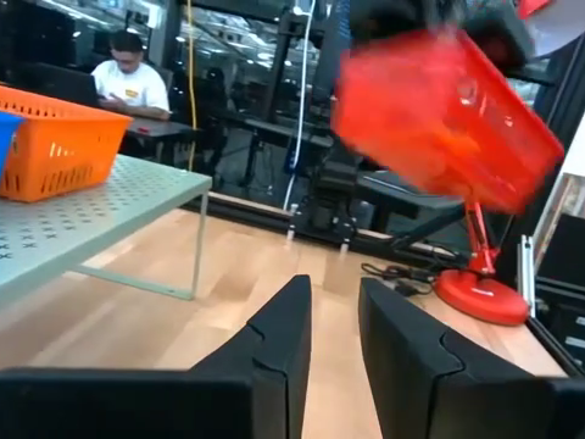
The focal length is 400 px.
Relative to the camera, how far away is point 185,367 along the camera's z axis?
36.1cm

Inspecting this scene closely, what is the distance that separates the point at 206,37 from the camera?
301.4 cm

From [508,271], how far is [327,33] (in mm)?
915

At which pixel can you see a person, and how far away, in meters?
[133, 73], 2.594 meters

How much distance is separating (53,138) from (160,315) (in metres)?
0.241

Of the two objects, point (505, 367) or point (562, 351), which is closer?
point (505, 367)

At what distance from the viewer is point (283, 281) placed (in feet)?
2.052

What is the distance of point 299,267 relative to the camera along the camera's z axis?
69.9 centimetres

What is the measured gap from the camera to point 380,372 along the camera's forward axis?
8.4 centimetres

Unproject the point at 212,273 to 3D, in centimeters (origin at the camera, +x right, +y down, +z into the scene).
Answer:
(-11.8, 8.0, 58.2)

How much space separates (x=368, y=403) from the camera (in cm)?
38.4

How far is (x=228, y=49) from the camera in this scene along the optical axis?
300.3 cm

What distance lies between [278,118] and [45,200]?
1.402 meters

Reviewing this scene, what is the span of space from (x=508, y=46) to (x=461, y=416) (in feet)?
0.996

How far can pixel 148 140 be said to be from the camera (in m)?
2.120

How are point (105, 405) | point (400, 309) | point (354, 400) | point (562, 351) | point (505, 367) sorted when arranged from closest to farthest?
point (105, 405) < point (505, 367) < point (400, 309) < point (354, 400) < point (562, 351)

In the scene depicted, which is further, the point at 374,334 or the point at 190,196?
the point at 190,196

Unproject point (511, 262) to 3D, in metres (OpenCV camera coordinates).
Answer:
(0.464, 0.092, 0.830)
